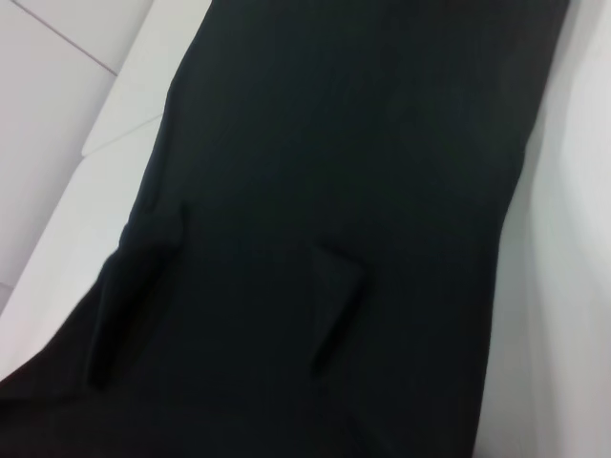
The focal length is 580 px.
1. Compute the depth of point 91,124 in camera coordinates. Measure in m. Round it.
1.00 m
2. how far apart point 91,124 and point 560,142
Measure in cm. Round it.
86 cm
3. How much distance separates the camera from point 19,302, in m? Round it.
0.77 m
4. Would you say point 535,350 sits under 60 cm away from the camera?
Yes
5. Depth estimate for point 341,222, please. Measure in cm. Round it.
37 cm
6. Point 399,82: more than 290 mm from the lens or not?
Yes
